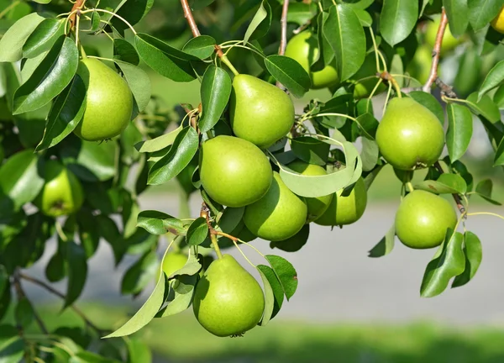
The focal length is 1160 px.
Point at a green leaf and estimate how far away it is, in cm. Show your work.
Location: (325, 180)
Endpoints: (289, 188), (361, 163)
Size in the image = sqrt((361 - 289)^2 + (188 - 163)^2) = 76 px
True size: about 7.9 cm
Distance = focal length * true size / size in the image = 1160 * 7.9 / 76 = 120.6 cm
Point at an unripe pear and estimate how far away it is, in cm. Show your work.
Location: (228, 298)
Endpoints: (223, 255), (233, 334)
Size in the image = sqrt((233 - 223)^2 + (334 - 255)^2) = 80 px
True size: about 8.0 cm
Distance = focal length * true size / size in the image = 1160 * 8.0 / 80 = 116.0 cm
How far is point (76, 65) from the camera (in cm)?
113.4
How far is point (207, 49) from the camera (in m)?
1.186
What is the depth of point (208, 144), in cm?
117.0
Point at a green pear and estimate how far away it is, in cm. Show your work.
Location: (103, 102)
Endpoints: (99, 60), (106, 139)
Size in the image = sqrt((106 - 99)^2 + (139 - 60)^2) = 79 px
True size: about 7.8 cm
Distance = focal length * true size / size in the image = 1160 * 7.8 / 79 = 114.5 cm
